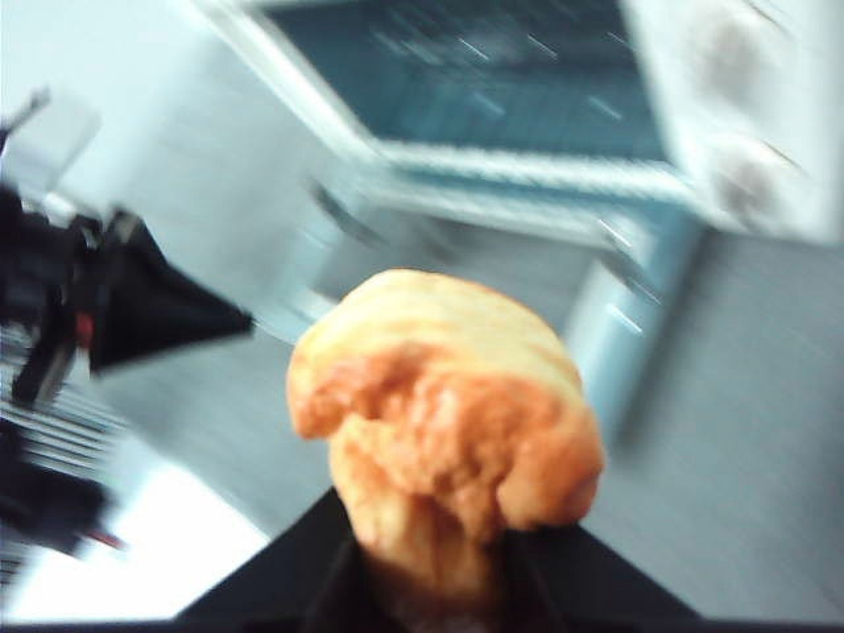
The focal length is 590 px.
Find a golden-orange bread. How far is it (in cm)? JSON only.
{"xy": [442, 397], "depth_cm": 7.6}
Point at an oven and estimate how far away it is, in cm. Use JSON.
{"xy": [739, 107], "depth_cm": 24.4}
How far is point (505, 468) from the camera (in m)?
0.08
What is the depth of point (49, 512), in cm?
47.1
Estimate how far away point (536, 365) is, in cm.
8.5
